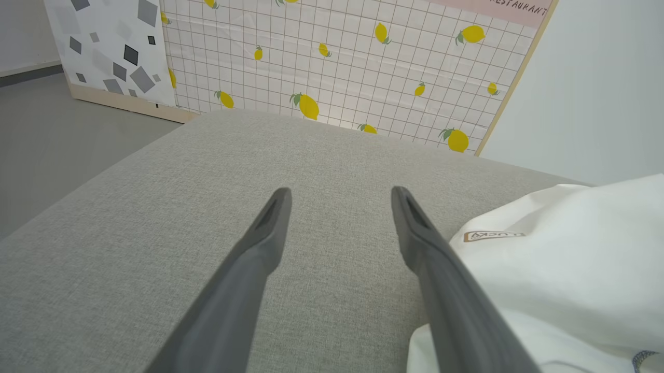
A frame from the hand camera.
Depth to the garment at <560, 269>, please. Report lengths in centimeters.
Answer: 16.3 centimeters
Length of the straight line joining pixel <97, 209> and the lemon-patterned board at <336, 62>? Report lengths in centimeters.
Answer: 81.0 centimeters
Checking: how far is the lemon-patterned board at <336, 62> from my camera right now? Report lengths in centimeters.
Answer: 87.8 centimeters
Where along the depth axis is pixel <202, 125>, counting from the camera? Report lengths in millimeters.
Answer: 414 millimeters
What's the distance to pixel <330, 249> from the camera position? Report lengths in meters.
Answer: 0.228 meters
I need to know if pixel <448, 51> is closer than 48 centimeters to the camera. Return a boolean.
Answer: False
